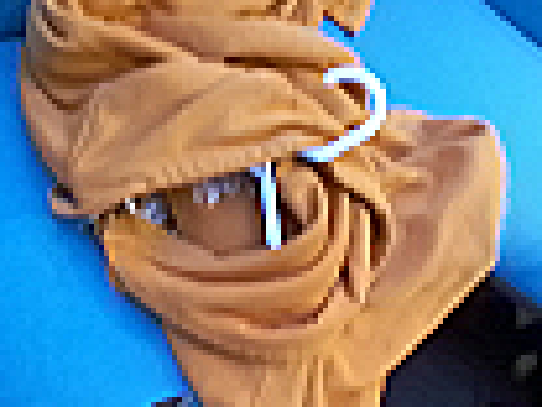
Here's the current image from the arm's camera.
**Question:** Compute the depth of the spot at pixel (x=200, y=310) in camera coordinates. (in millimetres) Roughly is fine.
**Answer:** Roughly 367 millimetres.

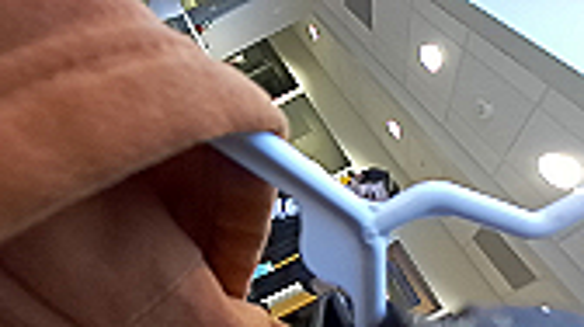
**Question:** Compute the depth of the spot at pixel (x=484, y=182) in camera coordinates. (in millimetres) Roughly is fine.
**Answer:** Roughly 2518 millimetres.

